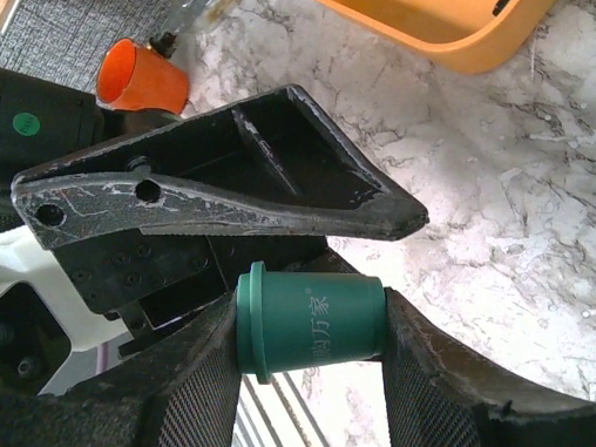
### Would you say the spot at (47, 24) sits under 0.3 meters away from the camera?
no

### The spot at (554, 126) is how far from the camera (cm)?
33.2 centimeters or so.

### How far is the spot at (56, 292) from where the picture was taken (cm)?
Around 18.6 centimeters.

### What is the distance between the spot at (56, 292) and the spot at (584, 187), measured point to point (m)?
Around 0.324 meters, point to point.

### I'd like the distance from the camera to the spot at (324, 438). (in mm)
Roughly 395 millimeters.

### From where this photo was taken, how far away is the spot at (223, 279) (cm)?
Depth: 19.5 centimeters.

